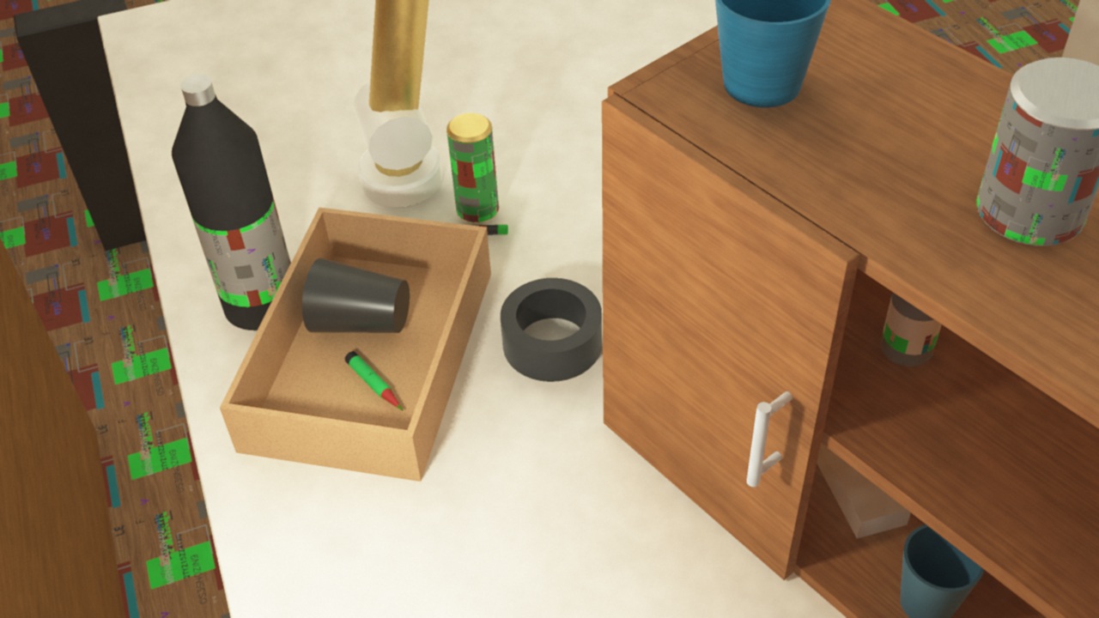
1. Distance of the cup at <938, 572> from the lens? Give it in meters.
~1.12m.
2. How far does the can at <473, 167> lie from the point of view of this shot? Give it in meters.
~1.44m.
3. Of the surface at <1093, 60> and the surface at <251, 194>, which one is farther from the camera?
The surface at <1093, 60>.
4. Work out how far the surface at <507, 181> is from the camera's viewpoint. Give it in meters.
~1.56m.
5. The marker at <371, 378> and the surface at <157, 406>: which one is nearer to the camera?
The marker at <371, 378>.
6. From the camera, how far is the surface at <632, 228>? Give it in meters.
~1.05m.
7. When you look at this picture and think about how far things are from the camera, which would you say is nearer, the surface at <593, 333> or the surface at <905, 114>?
The surface at <905, 114>.
8. what is distance between the marker at <371, 378> and the surface at <251, 194>
Give it in meters.
~0.23m.
